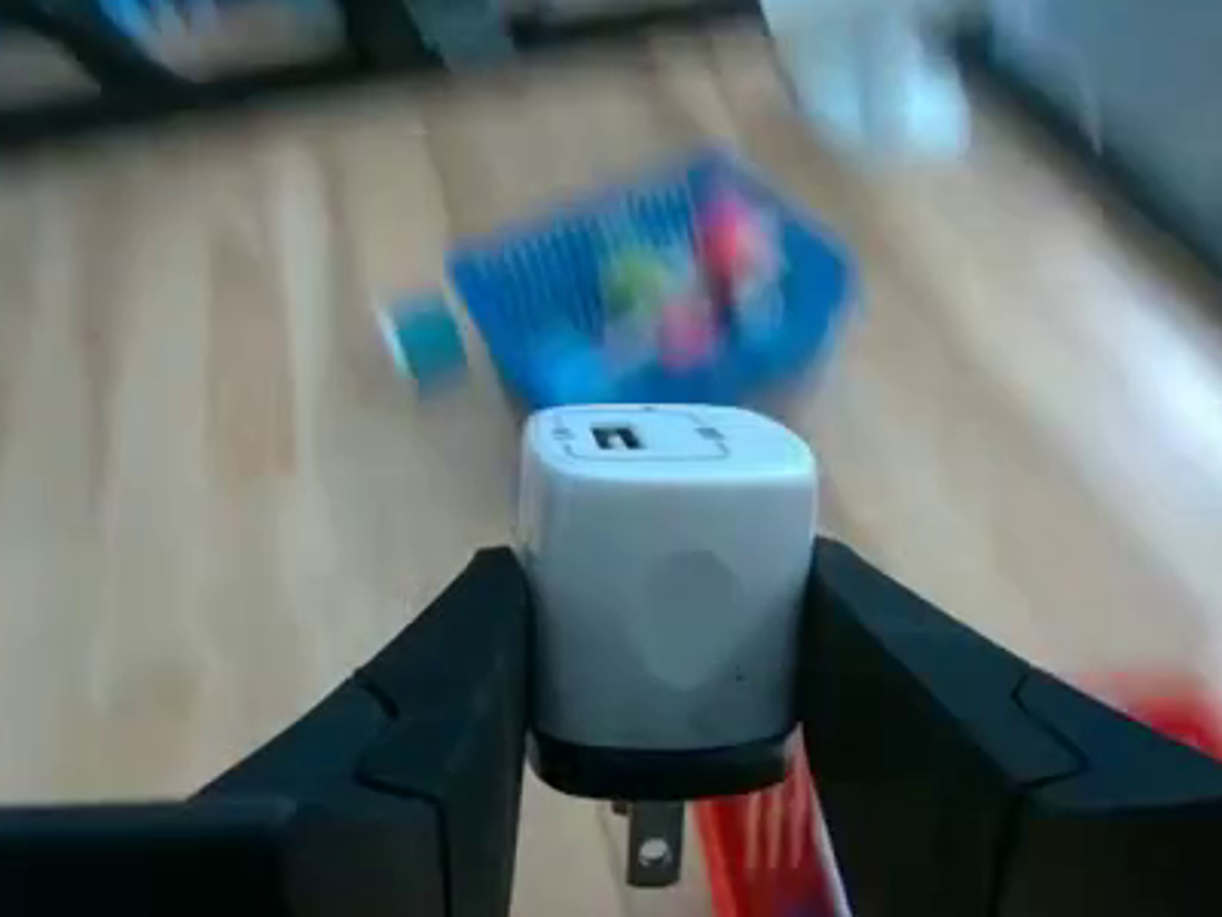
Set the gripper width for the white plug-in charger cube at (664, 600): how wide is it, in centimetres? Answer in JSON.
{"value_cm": 2.5}
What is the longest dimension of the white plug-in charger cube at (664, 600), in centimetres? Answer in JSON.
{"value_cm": 4.1}
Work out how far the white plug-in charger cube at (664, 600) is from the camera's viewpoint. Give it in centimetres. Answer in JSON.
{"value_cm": 9.4}
